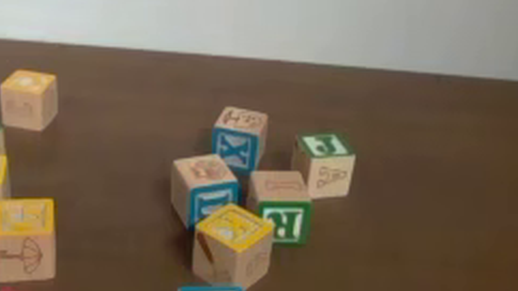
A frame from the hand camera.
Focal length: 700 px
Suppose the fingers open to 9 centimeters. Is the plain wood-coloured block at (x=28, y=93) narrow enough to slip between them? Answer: Yes.
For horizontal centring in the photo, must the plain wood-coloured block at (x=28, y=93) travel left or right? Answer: Right.
